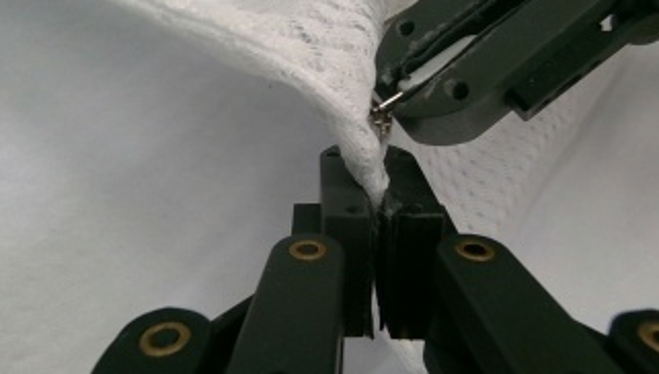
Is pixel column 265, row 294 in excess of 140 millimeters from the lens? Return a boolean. False
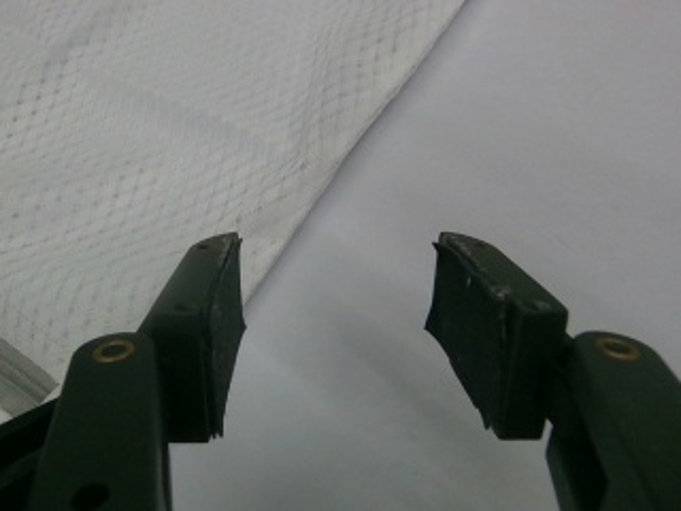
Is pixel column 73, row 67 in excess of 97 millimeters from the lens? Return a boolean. True
